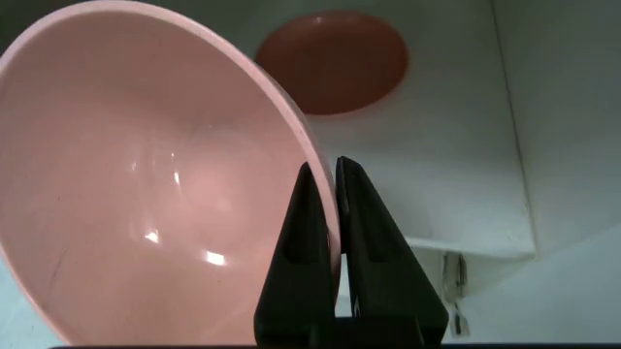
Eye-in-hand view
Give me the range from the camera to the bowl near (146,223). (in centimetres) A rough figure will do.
17 centimeters
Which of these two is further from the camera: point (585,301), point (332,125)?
point (332,125)
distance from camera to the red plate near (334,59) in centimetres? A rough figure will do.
34 centimeters
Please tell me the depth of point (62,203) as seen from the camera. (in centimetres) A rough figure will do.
14 centimeters
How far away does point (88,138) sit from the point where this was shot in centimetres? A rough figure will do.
14 centimeters
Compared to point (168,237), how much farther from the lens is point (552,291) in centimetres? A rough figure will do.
5 centimeters
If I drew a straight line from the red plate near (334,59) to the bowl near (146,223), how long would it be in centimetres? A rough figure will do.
26 centimeters
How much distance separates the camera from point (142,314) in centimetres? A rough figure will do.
15 centimeters
